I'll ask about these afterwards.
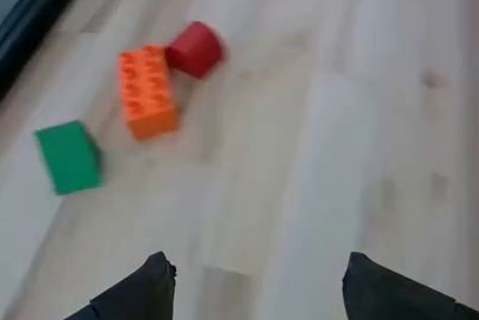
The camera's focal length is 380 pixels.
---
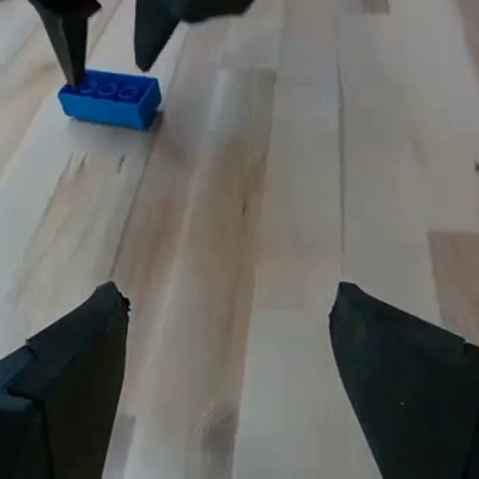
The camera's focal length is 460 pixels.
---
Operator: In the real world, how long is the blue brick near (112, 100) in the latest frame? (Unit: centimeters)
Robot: about 7.0 centimetres
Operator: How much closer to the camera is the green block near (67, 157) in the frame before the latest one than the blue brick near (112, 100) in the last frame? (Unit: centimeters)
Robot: 7.5 centimetres
